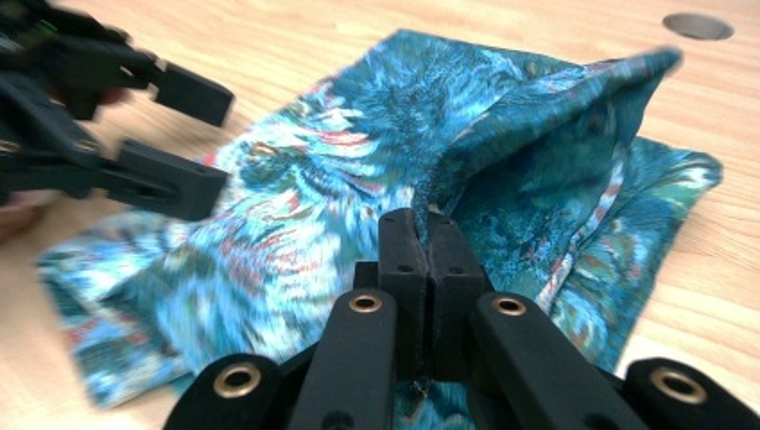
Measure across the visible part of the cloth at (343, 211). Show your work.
Real size ≈ 28.0 cm
Edge pixels: (85, 231), (716, 184)
Size in the image = sqrt((716 - 85)^2 + (231 - 184)^2) = 633 px
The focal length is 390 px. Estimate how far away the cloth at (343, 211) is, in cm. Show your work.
Depth = focal length * real size / size in the image = 390 * 28.0 / 633 = 17.3 cm
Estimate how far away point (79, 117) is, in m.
0.197
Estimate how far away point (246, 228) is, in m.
0.169
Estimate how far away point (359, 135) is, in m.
0.216
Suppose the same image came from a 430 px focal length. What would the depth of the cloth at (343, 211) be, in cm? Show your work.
Depth = focal length * real size / size in the image = 430 * 28.0 / 633 = 19.0 cm
